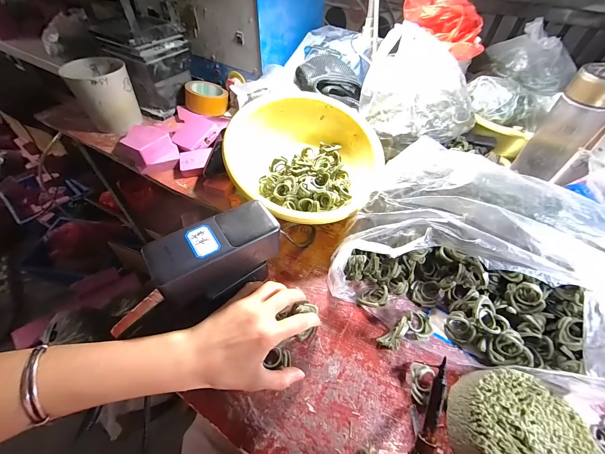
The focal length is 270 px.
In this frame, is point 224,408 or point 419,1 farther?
point 419,1

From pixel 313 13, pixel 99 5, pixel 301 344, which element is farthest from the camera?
pixel 313 13

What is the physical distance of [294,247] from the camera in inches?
15.16

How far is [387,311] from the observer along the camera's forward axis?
1.085 ft

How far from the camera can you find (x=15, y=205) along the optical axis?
126.9 centimetres

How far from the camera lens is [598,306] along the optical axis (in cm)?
26.2

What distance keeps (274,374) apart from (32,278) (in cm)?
133.2

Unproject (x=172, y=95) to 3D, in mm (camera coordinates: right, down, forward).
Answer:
(-308, -312, 630)

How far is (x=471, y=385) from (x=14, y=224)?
5.676 ft

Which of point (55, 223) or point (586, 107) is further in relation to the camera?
point (55, 223)

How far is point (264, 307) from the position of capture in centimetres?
26.4

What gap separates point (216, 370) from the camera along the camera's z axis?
0.233 meters

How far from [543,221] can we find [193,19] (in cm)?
76.0

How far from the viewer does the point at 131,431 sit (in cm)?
62.5

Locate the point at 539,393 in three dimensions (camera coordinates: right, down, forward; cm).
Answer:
(21.7, 15.2, 24.2)

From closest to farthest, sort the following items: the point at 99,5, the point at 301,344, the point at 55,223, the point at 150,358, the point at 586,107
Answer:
the point at 150,358
the point at 301,344
the point at 586,107
the point at 99,5
the point at 55,223

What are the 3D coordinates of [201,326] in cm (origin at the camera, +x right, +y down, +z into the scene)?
(-9.6, 9.4, 25.1)

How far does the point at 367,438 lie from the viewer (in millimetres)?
250

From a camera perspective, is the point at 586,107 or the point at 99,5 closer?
the point at 586,107

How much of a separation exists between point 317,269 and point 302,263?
0.89 inches

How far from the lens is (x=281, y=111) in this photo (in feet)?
1.440

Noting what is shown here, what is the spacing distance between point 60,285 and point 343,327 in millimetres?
1255
